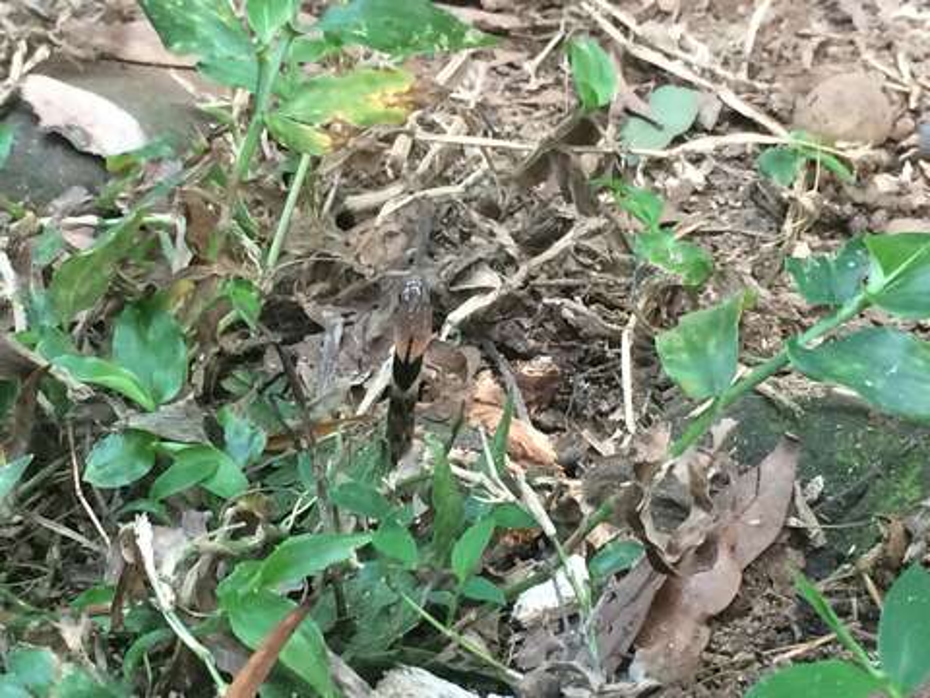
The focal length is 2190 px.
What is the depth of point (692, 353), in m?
0.625
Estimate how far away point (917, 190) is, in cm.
87.4
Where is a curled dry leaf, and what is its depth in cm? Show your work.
Position in the image: (721, 576)
Endpoints: (646, 677), (795, 443)
Apparent span = √((795 - 646)² + (677 - 443)²) = 277 px
True span ≈ 8.4 cm
Distance from the camera = focal length × true span / apparent span = 2190 × 8.4 / 277 = 66.4 cm
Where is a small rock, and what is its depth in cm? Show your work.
Position in the image: (847, 109)
Endpoints: (795, 109), (894, 113)
Apparent span = √((894 - 795)² + (113 - 109)²) = 99 px
True span ≈ 4.1 cm
Distance from the camera = focal length × true span / apparent span = 2190 × 4.1 / 99 = 90.7 cm
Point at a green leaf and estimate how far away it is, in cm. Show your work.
Position in the image: (353, 97)
Endpoints: (279, 107), (411, 90)
Apparent span = √((411 - 279)² + (107 - 90)²) = 133 px
True span ≈ 4.4 cm
Distance from the camera = focal length × true span / apparent span = 2190 × 4.4 / 133 = 72.5 cm
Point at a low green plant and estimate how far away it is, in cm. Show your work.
Position in the image: (801, 159)
Endpoints: (758, 159), (851, 171)
Apparent span = √((851 - 758)² + (171 - 159)²) = 94 px
True span ≈ 3.7 cm
Distance from the camera = focal length × true span / apparent span = 2190 × 3.7 / 94 = 86.2 cm
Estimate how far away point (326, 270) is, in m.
0.779
